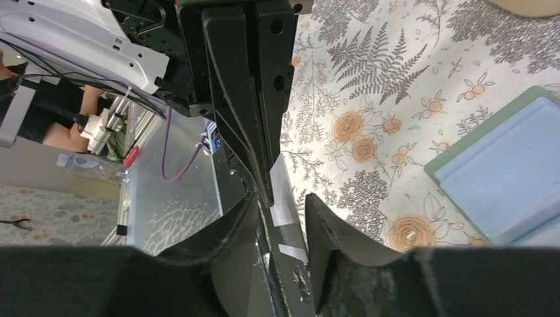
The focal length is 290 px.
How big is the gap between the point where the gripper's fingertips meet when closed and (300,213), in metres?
0.205

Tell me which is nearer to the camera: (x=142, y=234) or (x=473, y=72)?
(x=473, y=72)

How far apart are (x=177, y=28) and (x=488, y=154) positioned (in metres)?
0.280

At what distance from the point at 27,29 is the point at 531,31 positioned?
51.8cm

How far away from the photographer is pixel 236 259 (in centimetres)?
7.4

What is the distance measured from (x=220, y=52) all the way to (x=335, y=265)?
135mm

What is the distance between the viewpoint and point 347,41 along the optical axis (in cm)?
38.9

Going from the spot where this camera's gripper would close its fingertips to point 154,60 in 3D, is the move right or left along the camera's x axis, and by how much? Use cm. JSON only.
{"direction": "left", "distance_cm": 17.9}

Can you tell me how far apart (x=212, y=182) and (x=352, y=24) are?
342mm

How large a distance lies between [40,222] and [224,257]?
7.576 ft

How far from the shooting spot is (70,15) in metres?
0.336

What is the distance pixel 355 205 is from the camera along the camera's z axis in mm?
302

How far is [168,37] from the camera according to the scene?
0.255 m

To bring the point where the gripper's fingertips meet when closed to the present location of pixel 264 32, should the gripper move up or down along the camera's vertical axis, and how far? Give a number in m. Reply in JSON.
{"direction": "up", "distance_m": 0.089}

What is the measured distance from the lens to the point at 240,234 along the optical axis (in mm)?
88

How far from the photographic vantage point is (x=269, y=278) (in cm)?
34.8

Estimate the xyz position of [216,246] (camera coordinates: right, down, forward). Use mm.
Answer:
(-18, 23, 76)

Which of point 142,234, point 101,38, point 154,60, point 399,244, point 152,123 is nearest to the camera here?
point 399,244

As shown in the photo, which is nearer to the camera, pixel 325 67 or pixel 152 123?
pixel 325 67

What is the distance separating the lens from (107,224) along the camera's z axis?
1978 millimetres

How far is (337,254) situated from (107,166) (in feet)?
3.148

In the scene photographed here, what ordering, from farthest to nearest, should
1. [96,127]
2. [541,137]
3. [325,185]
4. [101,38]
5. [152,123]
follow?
[96,127], [152,123], [101,38], [325,185], [541,137]

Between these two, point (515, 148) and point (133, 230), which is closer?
point (515, 148)

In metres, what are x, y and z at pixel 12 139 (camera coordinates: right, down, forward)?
(-0.598, -0.049, 0.625)

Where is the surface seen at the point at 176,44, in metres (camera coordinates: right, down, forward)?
(-0.099, -0.109, 0.264)

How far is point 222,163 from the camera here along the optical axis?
1.670 ft

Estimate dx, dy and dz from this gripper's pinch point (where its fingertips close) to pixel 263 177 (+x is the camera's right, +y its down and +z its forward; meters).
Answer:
(-0.012, -0.008, 0.037)
